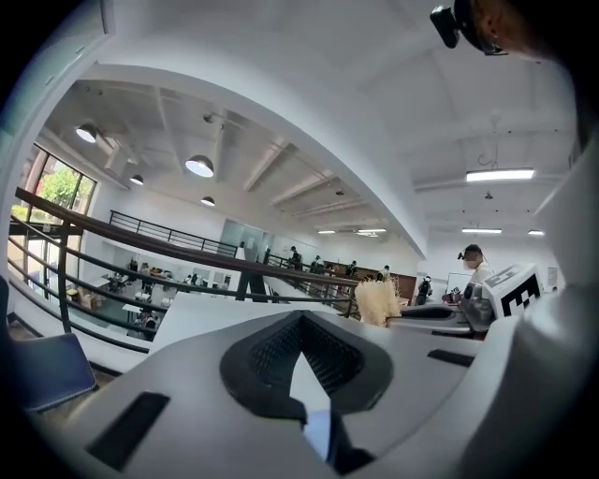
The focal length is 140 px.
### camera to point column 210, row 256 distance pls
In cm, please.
Around 79.0 centimeters.

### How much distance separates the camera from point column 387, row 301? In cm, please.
Around 16.3 centimeters.

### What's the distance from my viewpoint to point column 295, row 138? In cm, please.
Around 117.7 centimeters.

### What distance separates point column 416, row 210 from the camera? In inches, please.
Around 125.0 inches.

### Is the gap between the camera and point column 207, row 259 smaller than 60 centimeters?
Nope.

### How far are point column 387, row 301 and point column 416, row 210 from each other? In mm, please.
Around 4414 millimeters.

